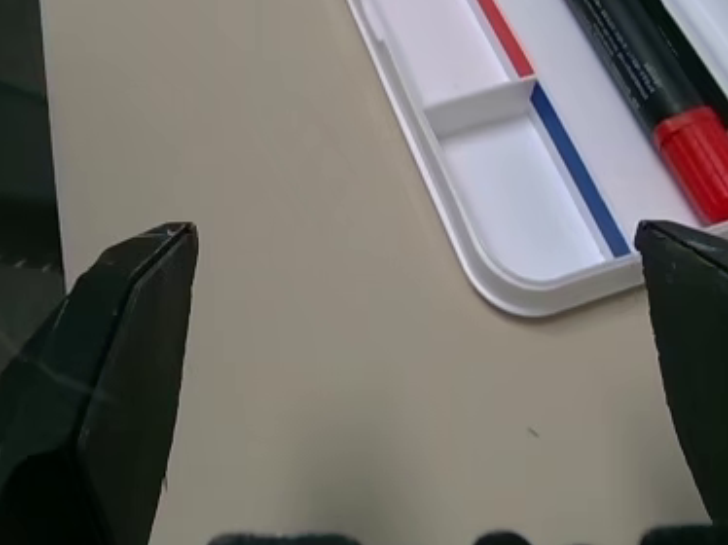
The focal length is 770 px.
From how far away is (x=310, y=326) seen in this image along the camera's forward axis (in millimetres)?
199

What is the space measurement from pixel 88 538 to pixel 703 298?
8.1 cm

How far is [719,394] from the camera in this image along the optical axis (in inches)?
3.87

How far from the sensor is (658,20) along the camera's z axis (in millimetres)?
215

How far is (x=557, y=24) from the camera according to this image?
0.23 metres

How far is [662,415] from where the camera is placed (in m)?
0.19

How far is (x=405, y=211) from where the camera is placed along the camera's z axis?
0.695ft

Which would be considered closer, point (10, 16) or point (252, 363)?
point (252, 363)

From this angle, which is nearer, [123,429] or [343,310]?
[123,429]

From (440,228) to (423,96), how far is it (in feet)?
0.14

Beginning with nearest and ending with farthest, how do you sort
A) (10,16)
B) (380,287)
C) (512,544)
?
(512,544), (380,287), (10,16)

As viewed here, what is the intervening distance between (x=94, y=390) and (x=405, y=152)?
0.15m

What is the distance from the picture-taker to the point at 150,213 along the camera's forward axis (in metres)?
0.21

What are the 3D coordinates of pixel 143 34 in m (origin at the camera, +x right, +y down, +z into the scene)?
(-0.070, -0.076, 0.238)

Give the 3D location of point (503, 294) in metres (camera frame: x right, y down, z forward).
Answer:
(0.035, 0.005, 0.197)

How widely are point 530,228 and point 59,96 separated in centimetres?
14.5

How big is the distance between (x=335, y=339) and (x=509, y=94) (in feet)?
0.28

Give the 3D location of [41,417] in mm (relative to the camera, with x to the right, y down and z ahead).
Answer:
(-32, 14, 77)

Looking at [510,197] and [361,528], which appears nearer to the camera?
[361,528]

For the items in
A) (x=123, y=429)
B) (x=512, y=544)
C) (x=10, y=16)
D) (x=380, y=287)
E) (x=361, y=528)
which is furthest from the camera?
(x=10, y=16)

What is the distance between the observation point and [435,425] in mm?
188

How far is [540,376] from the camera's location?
0.19 metres

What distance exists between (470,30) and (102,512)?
0.19 metres
